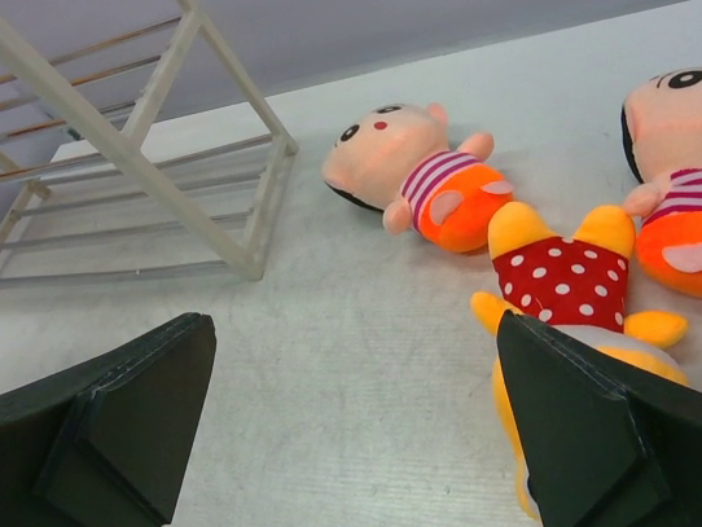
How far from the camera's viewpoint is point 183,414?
130 mm

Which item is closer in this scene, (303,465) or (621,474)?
(621,474)

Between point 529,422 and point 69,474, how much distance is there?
0.322ft

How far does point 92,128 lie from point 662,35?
1.703 feet

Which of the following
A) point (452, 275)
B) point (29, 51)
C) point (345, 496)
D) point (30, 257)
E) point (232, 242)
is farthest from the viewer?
point (30, 257)

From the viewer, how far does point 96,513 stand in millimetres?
89

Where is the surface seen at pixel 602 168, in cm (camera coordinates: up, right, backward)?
(8.1, 21.7, -43.3)

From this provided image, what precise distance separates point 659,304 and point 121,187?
66.1 cm

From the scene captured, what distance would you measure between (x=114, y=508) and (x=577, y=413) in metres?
0.089

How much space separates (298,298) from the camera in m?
0.487

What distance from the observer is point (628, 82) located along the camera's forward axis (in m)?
0.471

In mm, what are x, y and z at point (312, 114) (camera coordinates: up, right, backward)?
(186, -48, -635)

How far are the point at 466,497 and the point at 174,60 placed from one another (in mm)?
408

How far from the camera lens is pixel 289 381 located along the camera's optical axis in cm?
44.1

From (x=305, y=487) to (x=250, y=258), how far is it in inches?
8.71

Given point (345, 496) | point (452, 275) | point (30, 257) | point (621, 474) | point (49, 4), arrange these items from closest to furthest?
point (621, 474) → point (345, 496) → point (452, 275) → point (49, 4) → point (30, 257)

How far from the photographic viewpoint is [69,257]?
0.673 meters

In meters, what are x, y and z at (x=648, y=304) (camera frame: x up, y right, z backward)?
(-0.029, 0.212, -0.359)

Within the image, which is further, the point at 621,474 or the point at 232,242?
the point at 232,242

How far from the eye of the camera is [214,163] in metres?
0.651

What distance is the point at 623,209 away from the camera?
341 mm

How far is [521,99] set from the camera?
51.2 centimetres

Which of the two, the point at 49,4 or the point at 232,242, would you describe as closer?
the point at 232,242
